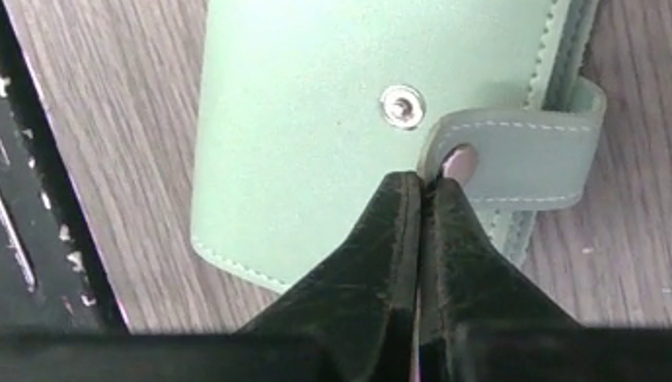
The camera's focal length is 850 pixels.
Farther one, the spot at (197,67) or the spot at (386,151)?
The spot at (197,67)
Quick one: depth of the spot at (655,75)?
Approximately 16.1 cm
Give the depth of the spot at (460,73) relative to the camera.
Approximately 15.8 cm
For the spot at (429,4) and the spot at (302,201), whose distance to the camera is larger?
The spot at (302,201)
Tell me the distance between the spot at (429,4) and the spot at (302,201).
Approximately 5.1 cm
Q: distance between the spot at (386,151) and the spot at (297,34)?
Approximately 2.9 cm
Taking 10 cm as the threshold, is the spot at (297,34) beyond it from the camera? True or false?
True
